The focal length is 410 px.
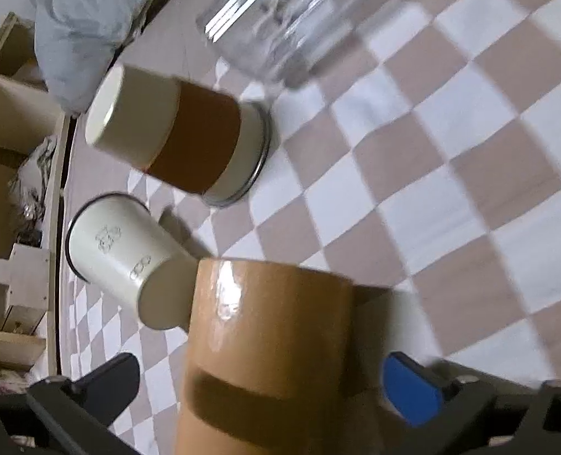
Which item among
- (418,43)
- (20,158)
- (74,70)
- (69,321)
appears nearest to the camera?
(418,43)

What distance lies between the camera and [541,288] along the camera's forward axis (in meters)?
0.131

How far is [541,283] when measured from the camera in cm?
13.1

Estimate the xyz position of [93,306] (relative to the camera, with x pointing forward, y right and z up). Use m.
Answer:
(0.426, -0.212, -0.087)

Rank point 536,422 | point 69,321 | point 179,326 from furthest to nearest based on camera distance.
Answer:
point 69,321
point 179,326
point 536,422

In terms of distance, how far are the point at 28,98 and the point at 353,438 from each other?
1.146 metres

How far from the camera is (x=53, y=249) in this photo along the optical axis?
2.428 ft

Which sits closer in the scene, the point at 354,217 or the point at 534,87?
the point at 534,87

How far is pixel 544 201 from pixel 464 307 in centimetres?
5.4

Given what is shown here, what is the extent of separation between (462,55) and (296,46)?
11.9 centimetres

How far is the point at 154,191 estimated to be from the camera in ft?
1.230

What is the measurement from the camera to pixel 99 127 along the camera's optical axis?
0.224 meters

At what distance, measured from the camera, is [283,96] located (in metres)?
0.268

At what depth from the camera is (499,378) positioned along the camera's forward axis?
13.4 centimetres

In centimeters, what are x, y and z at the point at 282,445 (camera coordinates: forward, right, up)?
(14.5, 0.2, -8.5)

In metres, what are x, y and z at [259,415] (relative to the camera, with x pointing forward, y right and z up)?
(0.143, -0.007, -0.070)

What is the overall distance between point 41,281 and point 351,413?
69.9cm

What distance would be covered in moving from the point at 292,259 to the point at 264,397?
9.9cm

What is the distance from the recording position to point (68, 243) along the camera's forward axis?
0.985 feet

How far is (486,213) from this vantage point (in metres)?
0.155

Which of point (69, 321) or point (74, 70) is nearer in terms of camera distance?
point (69, 321)

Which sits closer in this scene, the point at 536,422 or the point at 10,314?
the point at 536,422

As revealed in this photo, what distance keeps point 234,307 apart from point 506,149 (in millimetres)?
129
